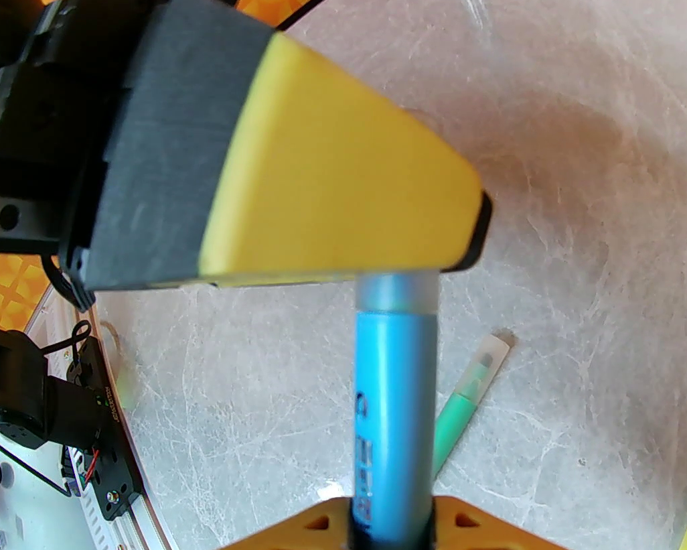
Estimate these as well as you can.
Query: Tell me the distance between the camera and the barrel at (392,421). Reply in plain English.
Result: Maybe 7.3 centimeters.
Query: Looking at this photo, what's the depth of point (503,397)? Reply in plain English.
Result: Roughly 21.9 centimeters from the viewpoint.
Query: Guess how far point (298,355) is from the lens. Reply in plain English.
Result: Somewhere near 29.4 centimeters.
